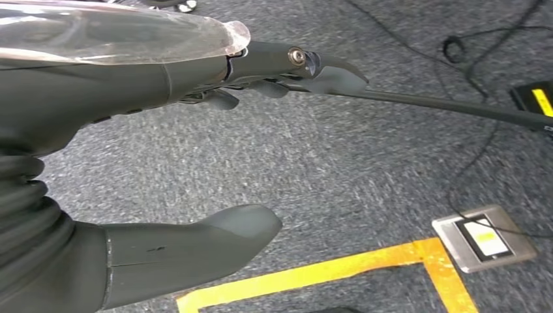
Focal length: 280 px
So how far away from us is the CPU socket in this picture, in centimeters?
CPU socket not found.

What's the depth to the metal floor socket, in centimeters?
55.4

